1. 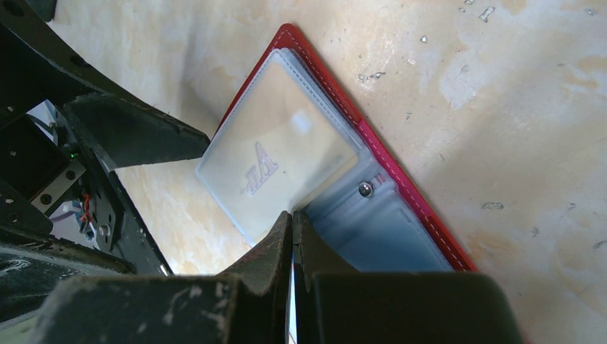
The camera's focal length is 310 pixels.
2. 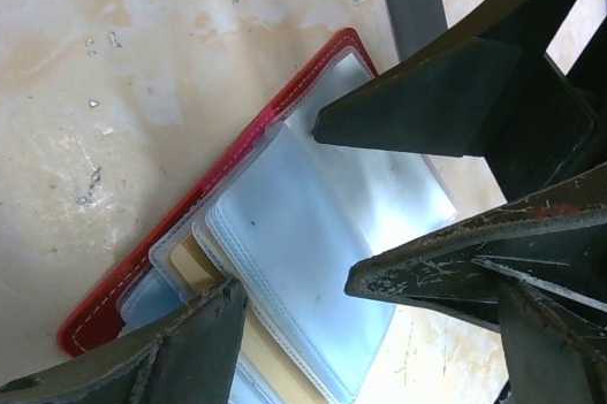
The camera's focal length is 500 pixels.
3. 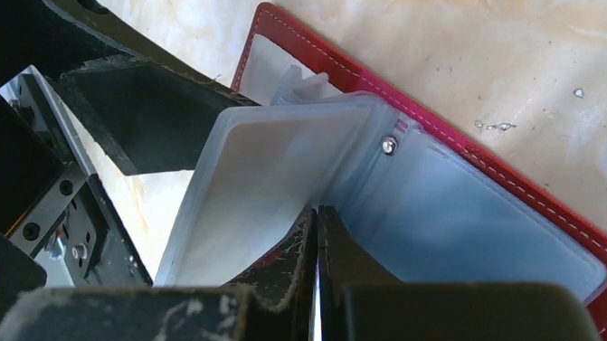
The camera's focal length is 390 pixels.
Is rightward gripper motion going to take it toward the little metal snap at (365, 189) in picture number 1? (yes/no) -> yes
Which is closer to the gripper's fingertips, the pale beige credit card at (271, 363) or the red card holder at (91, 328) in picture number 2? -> pale beige credit card
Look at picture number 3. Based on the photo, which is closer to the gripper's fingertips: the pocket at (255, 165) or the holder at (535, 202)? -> pocket
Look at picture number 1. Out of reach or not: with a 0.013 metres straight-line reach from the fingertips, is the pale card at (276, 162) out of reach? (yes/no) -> yes
